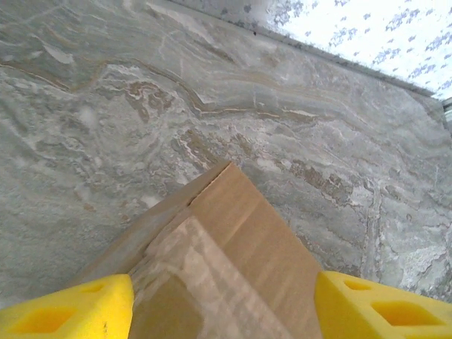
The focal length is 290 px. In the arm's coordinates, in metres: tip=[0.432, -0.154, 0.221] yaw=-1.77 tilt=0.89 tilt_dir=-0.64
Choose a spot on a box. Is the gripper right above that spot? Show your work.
Box: at (223, 275)
Spot straight below the gripper: (187, 286)
Error right in the picture: about 0.016 m
Error up in the picture: about 0.004 m
Picture right, in the arm's axes = (cos(yaw), sin(yaw)) = (cos(-1.77), sin(-1.77)) = (-0.198, -0.980)
Picture up, in the arm's axes = (-sin(yaw), cos(yaw)) = (0.980, -0.198)
Move = error right * picture right + error up * picture up = 0.016 * (-0.198, -0.980) + 0.004 * (0.980, -0.198) = (0.001, -0.016) m
Target = tip + move = (0.432, -0.154) + (0.001, -0.016) = (0.433, -0.170) m
Distance to move = sqrt(0.001^2 + (-0.016)^2) = 0.016 m
Lined up (within 0.02 m)? 0.016 < 0.02, so yes
